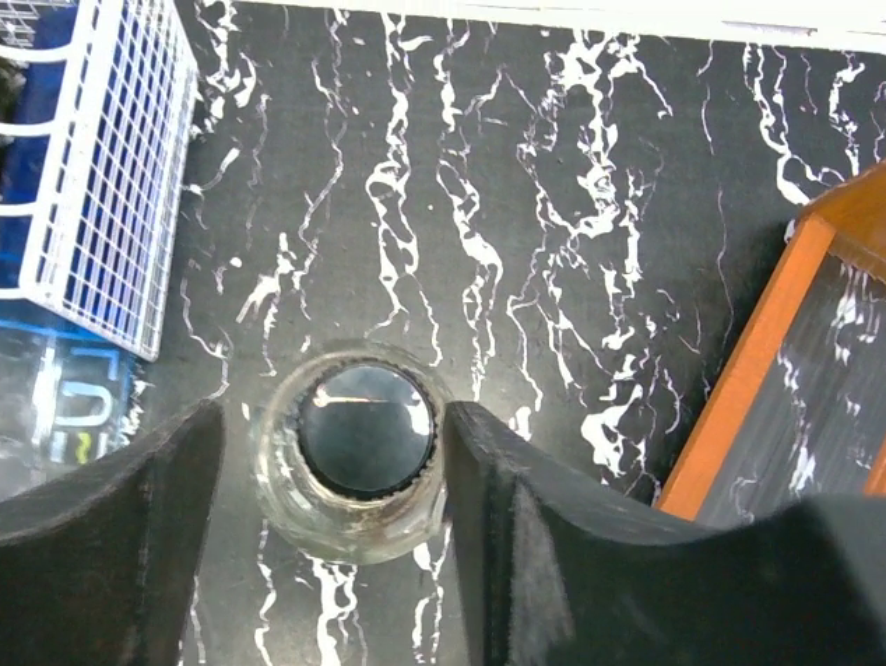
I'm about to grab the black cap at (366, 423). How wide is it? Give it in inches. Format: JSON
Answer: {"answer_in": 1.1}
